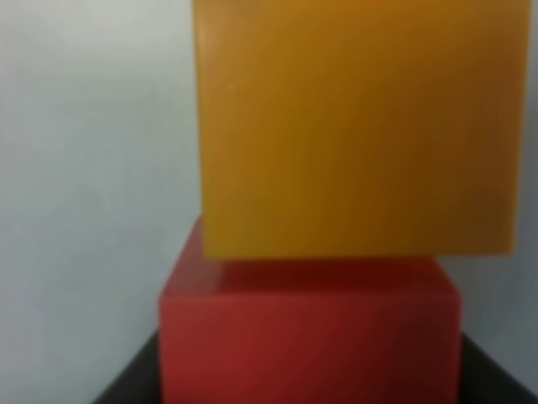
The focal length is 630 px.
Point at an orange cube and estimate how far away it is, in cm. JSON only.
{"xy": [357, 96], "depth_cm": 7.7}
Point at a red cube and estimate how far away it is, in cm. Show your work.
Location: (309, 353)
Edge pixels: (159, 331), (459, 331)
Size in pixels = 459 - 159 = 300 px
True size ≈ 4.2 cm
Distance = focal length · true size / size in pixels = 630 · 4.2 / 300 = 8.8 cm
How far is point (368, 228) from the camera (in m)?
0.081
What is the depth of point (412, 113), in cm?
7.8
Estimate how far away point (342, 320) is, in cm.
8.8
